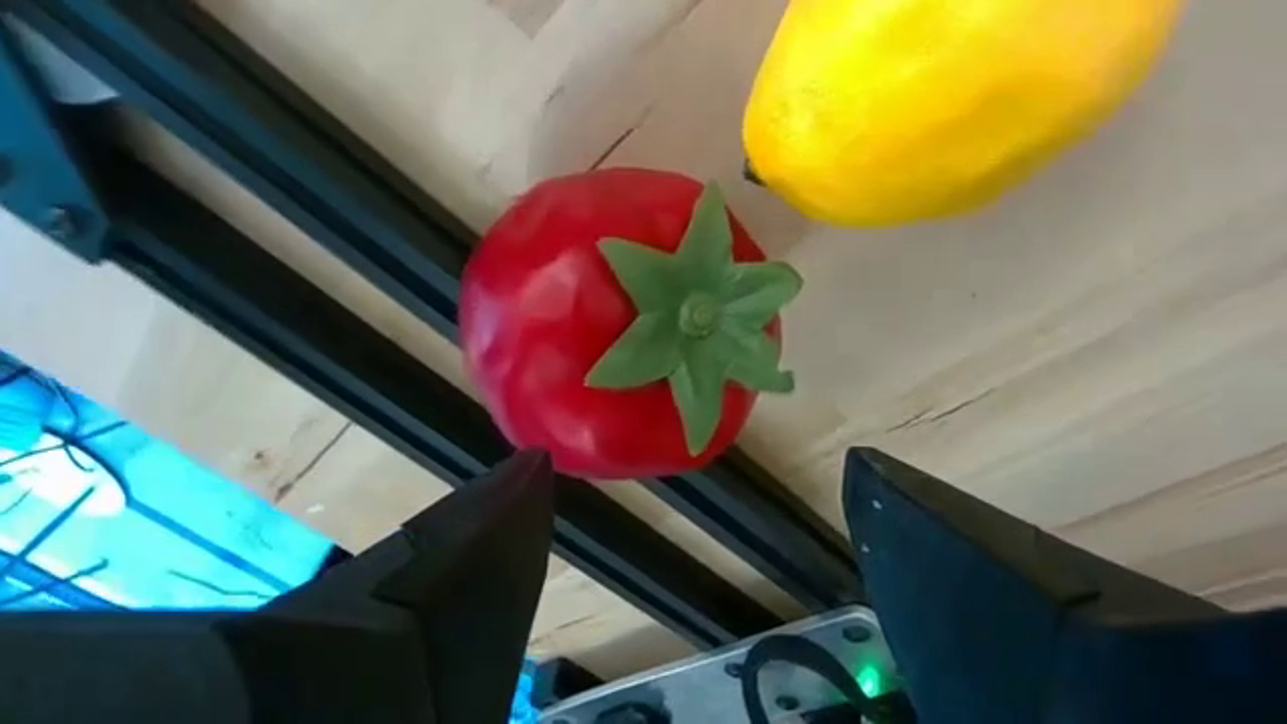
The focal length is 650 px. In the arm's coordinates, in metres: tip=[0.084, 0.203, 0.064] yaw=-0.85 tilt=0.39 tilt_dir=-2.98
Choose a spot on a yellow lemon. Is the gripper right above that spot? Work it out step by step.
Yellow lemon: at (946, 91)
Going straight down, the gripper lands at: (722, 409)
Offset right in the picture ≈ 0.027 m
Offset up in the picture ≈ 0.056 m
Picture right, in the arm's axes = (cos(yaw), sin(yaw)) = (cos(-0.85), sin(-0.85)) = (0.660, -0.751)
Picture up, in the arm's axes = (-sin(yaw), cos(yaw)) = (0.751, 0.660)
Move = offset right * picture right + offset up * picture up = 0.027 * (0.660, -0.751) + 0.056 * (0.751, 0.660) = (0.060, 0.017) m
Goal = tip + move = (0.084, 0.203) + (0.060, 0.017) = (0.144, 0.220) m
Distance to move = sqrt(0.060^2 + 0.017^2) = 0.062 m
Lined up (within 0.02 m)? 0.062 >= 0.02, so no
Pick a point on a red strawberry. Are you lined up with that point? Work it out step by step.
Red strawberry: at (602, 320)
Going straight down, the gripper lands at: (722, 409)
Offset right in the picture ≈ -0.023 m
Offset up in the picture ≈ 0.016 m
Picture right, in the arm's axes = (cos(yaw), sin(yaw)) = (cos(-0.85), sin(-0.85)) = (0.660, -0.751)
Picture up, in the arm's axes = (-sin(yaw), cos(yaw)) = (0.751, 0.660)
Move = offset right * picture right + offset up * picture up = -0.023 * (0.660, -0.751) + 0.016 * (0.751, 0.660) = (-0.003, 0.028) m
Goal = tip + move = (0.084, 0.203) + (-0.003, 0.028) = (0.081, 0.231) m
Distance to move = sqrt((-0.003)^2 + 0.028^2) = 0.028 m
Lined up (within 0.02 m)? 0.028 >= 0.02, so no
